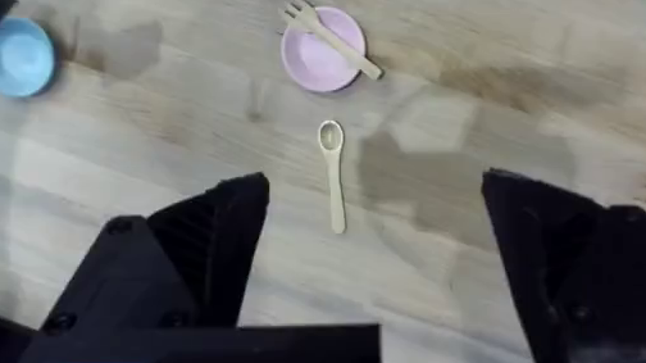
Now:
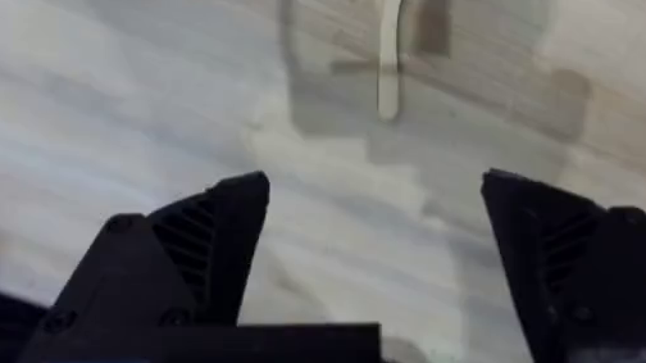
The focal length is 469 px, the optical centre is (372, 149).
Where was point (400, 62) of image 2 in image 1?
[343, 193]
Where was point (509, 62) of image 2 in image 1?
[413, 188]
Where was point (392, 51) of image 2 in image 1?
[337, 187]
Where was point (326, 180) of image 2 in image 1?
[301, 283]
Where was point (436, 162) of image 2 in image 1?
[377, 263]
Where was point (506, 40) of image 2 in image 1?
[409, 174]
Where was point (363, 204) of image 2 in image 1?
[329, 301]
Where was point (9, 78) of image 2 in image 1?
[94, 225]
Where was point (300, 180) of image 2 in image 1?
[283, 284]
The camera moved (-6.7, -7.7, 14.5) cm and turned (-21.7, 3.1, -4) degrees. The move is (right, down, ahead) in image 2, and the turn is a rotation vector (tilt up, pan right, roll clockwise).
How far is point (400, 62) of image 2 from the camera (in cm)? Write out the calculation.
Match in image 1: (343, 193)
Lens distortion: small
With the camera's turn undone = (343, 193) rotated by (21.7, -3.1, 4) degrees = (319, 8)
Parallax in x = 319 - 400 = -81 px
Pixels from centre = 319 - 372 = -53 px
Depth = (focal length · move right - pixels from centre · move ahead) / parallax = (469 · (-6.7) - (-53) · 14.5) / (-81) = (-3142.3 - (-768.5)) / (-81) = -2373.8 / (-81) = 29.3 cm
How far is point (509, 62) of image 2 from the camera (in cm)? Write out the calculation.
Match in image 1: (413, 188)
Lens distortion: small
With the camera's turn undone = (413, 188) rotated by (21.7, -3.1, 4) degrees = (392, 8)
Parallax in x = 392 - 509 = -117 px
Pixels from centre = 392 - 372 = 20 px
Depth = (focal length · move right - pixels from centre · move ahead) / parallax = (469 · (-6.7) - 20 · 14.5) / (-117) = (-3142.3 - 290) / (-117) = -3432.3 / (-117) = 29.3 cm
